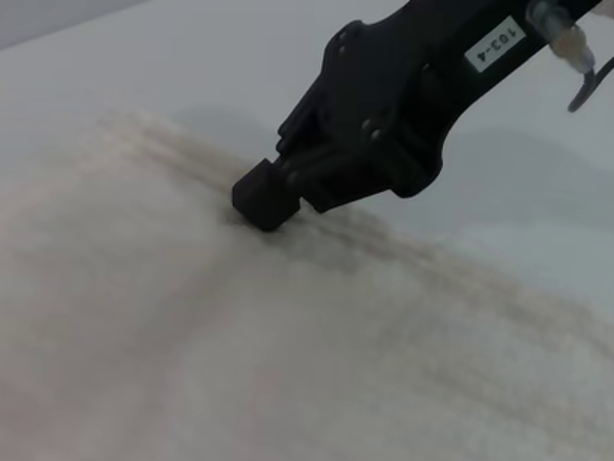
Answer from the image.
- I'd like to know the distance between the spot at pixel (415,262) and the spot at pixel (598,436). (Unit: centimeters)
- around 9.9 centimeters
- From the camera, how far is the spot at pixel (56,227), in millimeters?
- around 337 millimeters
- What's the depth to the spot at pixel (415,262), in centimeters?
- around 36.2 centimeters
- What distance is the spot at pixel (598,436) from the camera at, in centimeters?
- around 29.5 centimeters
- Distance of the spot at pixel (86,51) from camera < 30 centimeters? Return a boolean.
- false
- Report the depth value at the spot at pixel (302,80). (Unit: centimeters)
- around 49.8 centimeters
